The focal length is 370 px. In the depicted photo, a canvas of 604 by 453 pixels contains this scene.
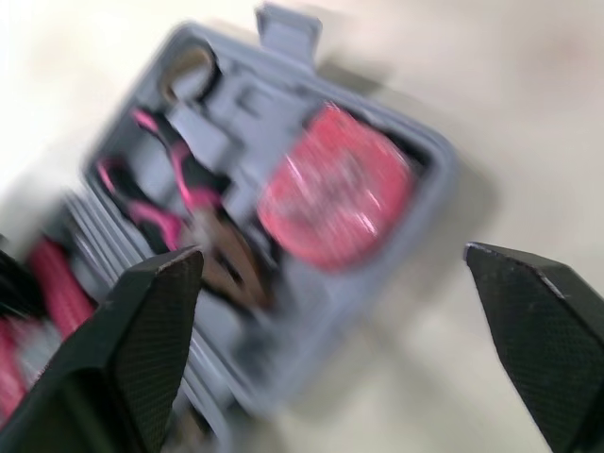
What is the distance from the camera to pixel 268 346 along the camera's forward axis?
0.466 ft

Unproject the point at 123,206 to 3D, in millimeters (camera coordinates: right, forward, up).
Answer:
(-108, 217, 13)

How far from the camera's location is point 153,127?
215 millimetres

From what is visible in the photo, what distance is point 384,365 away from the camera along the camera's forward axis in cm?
13.5

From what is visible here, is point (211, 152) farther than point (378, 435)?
Yes

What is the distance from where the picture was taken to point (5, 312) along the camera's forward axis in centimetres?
21.6

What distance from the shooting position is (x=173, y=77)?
0.227 meters

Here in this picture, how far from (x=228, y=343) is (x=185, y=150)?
0.342ft

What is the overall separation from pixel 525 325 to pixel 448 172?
69 mm

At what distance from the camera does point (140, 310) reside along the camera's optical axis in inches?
2.50

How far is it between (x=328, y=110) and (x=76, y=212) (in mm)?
180

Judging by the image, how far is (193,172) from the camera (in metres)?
0.186

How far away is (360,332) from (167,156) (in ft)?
0.458

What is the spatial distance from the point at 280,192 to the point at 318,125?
3.3cm

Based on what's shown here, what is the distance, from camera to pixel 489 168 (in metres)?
0.136

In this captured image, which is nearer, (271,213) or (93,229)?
(271,213)

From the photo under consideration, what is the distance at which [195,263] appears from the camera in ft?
0.313

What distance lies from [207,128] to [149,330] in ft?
0.496

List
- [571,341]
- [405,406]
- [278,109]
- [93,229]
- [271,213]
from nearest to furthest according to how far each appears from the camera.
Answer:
[571,341]
[405,406]
[271,213]
[278,109]
[93,229]

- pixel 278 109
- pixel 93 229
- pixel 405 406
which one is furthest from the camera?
pixel 93 229

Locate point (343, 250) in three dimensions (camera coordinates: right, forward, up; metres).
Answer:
(0.014, 0.135, -0.008)

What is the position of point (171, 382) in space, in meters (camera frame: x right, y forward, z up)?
(-0.027, 0.074, -0.031)

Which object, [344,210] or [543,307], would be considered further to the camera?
[344,210]
